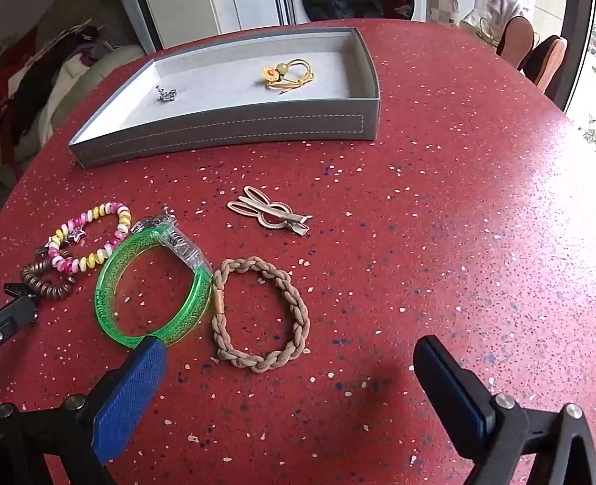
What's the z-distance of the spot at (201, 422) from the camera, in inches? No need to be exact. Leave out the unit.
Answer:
4
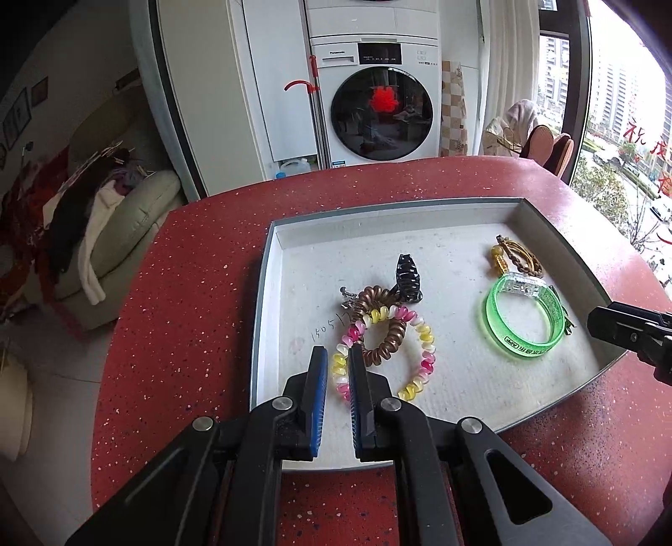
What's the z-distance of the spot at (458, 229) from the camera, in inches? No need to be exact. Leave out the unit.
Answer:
10
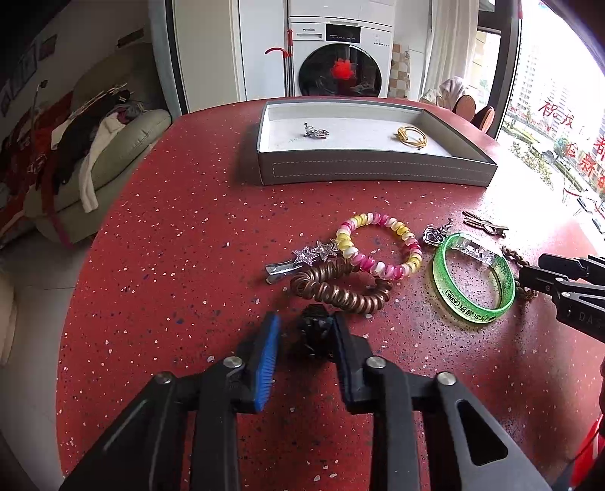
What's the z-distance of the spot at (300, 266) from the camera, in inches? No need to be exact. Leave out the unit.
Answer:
6
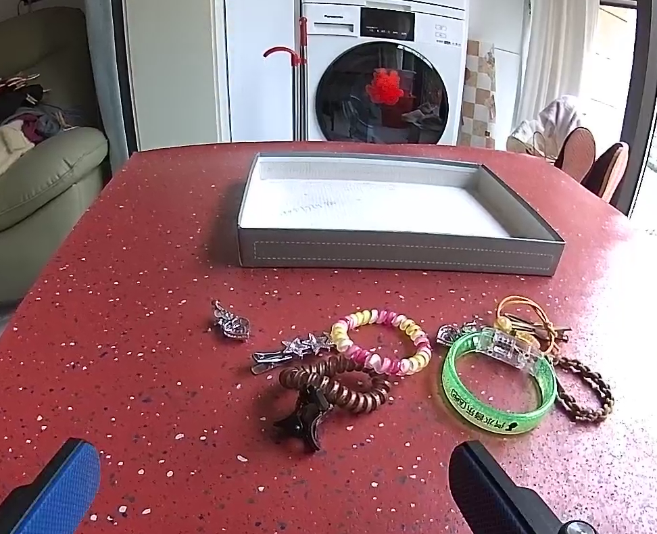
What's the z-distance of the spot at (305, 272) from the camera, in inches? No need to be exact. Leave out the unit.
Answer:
13
